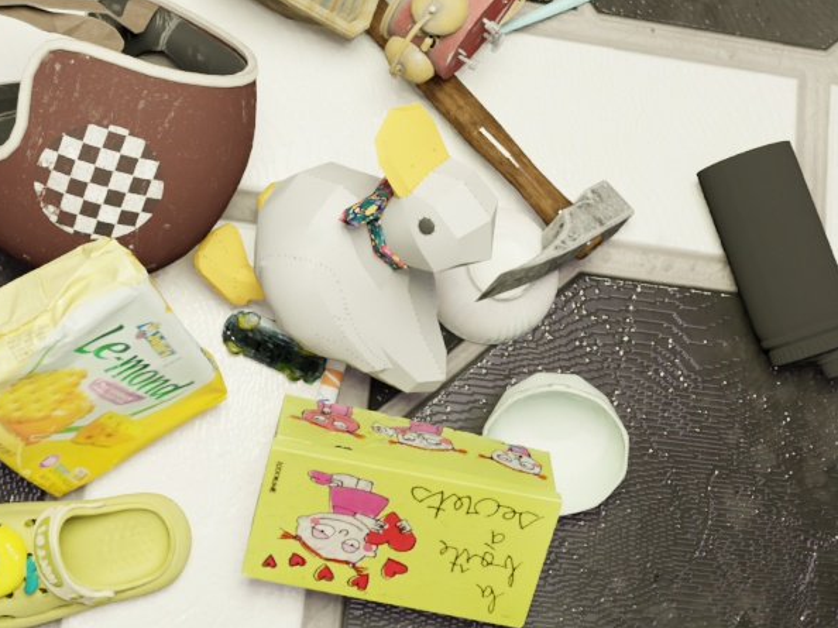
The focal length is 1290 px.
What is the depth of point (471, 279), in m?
1.047
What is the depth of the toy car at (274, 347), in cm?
104.6
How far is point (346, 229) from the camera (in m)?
0.898
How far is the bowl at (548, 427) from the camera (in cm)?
104.1
